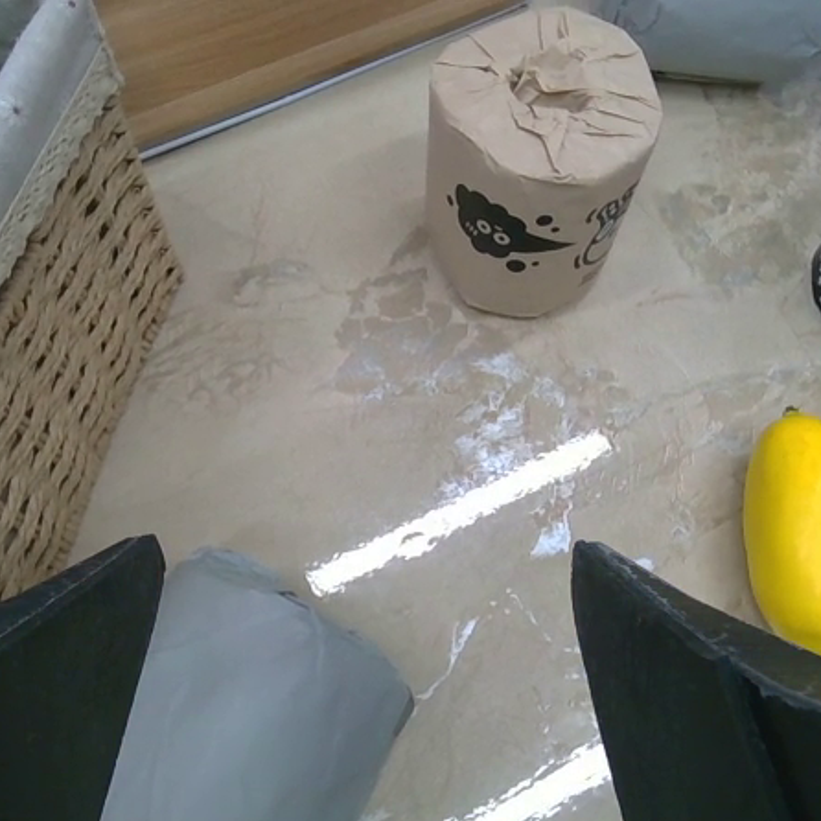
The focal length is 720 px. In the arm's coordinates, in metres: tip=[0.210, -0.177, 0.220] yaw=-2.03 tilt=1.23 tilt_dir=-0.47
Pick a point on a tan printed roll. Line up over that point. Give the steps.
Tan printed roll: pixel (545, 111)
Where the gripper would land: (365, 634)
Gap right in the image ≈ 0.075 m
Gap up in the image ≈ 0.220 m
Image right, in the arm's axes = (cos(yaw), sin(yaw)) = (cos(-2.03), sin(-2.03)) = (-0.443, -0.896)
Image up, in the arm's axes = (-sin(yaw), cos(yaw)) = (0.896, -0.443)
Move = gap right × image right + gap up × image up = 0.075 × (-0.443, -0.896) + 0.220 × (0.896, -0.443) = (0.164, -0.165) m
Target = tip + move = (0.210, -0.177) + (0.164, -0.165) = (0.374, -0.342) m
Distance to move = √(0.164² + (-0.165)²) = 0.233 m
Lined up before the move (within 0.02 m)? 0.233 ≥ 0.02, so no
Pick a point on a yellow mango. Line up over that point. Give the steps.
Yellow mango: pixel (816, 512)
Where the gripper would land: (365, 634)
Gap right in the image ≈ 0.203 m
Gap up in the image ≈ 0.058 m
Image right, in the arm's axes = (cos(yaw), sin(yaw)) = (cos(-2.03), sin(-2.03)) = (-0.443, -0.896)
Image up, in the arm's axes = (-sin(yaw), cos(yaw)) = (0.896, -0.443)
Move = gap right × image right + gap up × image up = 0.203 × (-0.443, -0.896) + 0.058 × (0.896, -0.443) = (-0.038, -0.208) m
Target = tip + move = (0.210, -0.177) + (-0.038, -0.208) = (0.172, -0.385) m
Distance to move = √((-0.038)² + (-0.208)²) = 0.211 m
Lined up before the move (within 0.02 m)? 0.211 ≥ 0.02, so no
